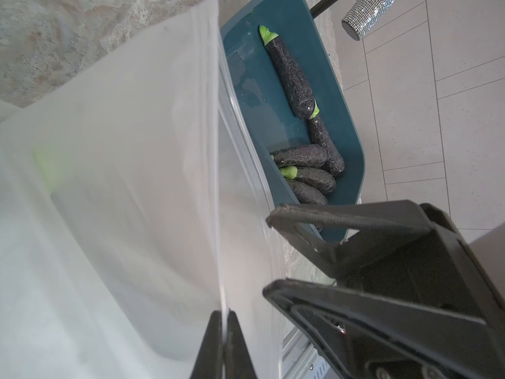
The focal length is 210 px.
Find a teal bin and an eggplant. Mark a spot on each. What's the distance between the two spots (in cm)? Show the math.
Teal bin: pixel (277, 130), depth ≈ 37.1 cm
Eggplant: pixel (296, 86), depth ≈ 35.8 cm
Difference in the image plane ≈ 7.3 cm
Depth difference = 37.1 - 35.8 = 1.3 cm
Distance = √(difference in the image plane² + depth difference²) = √(7.3² + 1.3²) = 7.4 cm
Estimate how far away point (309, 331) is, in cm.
11.1
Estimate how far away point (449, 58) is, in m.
0.454
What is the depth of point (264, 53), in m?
0.358
